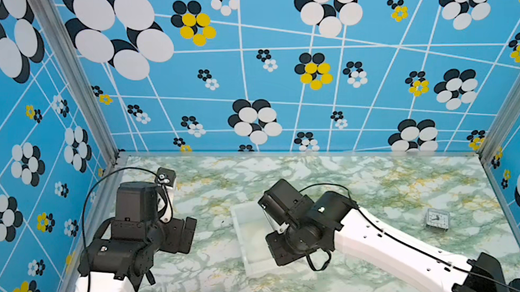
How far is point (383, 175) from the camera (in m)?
1.17
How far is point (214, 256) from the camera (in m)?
1.01
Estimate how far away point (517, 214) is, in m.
1.12
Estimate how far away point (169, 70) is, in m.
1.04
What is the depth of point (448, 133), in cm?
120.8
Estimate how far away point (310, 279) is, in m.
0.96
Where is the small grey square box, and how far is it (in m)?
(439, 219), 1.041 m
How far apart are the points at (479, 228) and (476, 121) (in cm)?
33.4
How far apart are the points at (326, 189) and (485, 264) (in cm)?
65.6
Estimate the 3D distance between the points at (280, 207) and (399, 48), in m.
0.60
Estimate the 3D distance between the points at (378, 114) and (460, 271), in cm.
74.4
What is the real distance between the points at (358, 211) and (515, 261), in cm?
65.0
